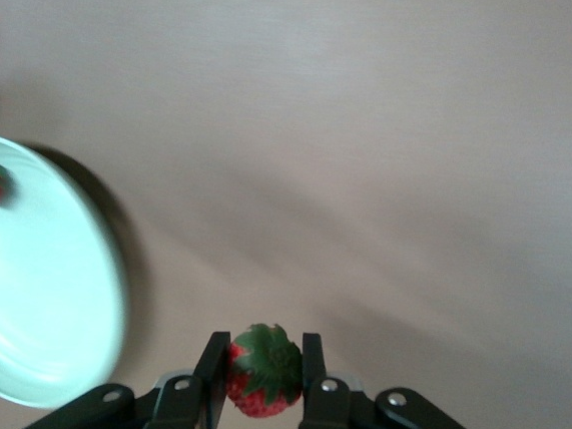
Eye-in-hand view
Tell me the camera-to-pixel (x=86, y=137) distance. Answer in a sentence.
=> In camera coordinates, pixel (x=86, y=137) has a depth of 25.5 cm.
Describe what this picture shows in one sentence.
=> A black two-fingered gripper is at a red strawberry with green leaves, with a pale turquoise plate off to the left on a plain light surface.
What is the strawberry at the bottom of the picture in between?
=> It is between the two black fingers of the gripper.
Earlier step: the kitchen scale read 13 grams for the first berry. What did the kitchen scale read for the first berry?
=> The scale read 13 grams.
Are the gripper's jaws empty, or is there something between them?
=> Something is between them.
